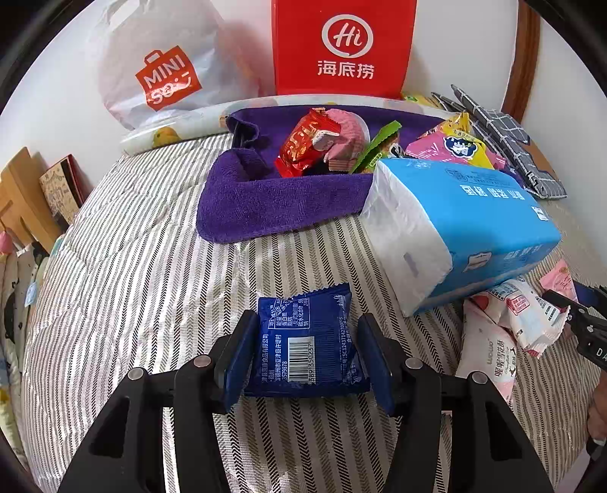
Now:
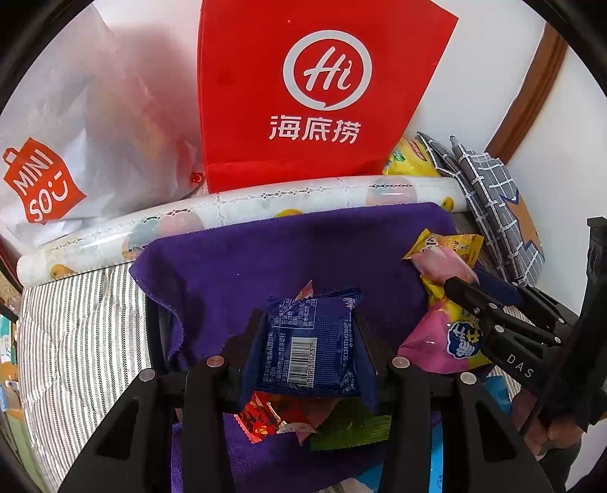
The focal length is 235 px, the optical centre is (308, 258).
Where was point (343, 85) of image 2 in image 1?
[357, 43]
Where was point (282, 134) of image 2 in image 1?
[325, 71]
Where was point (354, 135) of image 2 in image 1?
[371, 73]
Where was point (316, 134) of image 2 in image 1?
[346, 72]
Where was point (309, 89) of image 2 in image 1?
[338, 46]
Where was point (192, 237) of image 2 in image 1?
[269, 109]
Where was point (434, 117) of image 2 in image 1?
[443, 81]
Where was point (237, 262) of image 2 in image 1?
hidden
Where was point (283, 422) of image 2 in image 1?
[317, 130]
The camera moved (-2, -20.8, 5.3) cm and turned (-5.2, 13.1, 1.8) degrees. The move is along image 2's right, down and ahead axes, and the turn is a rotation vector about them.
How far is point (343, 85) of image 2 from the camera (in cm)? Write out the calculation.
Same point in image 1: (357, 43)
Lens distortion: too large to triangulate
Depth by eye ≈ 17.4 cm
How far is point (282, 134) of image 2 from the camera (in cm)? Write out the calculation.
Same point in image 1: (325, 71)
Lens distortion: too large to triangulate
Depth by eye ≈ 20.7 cm
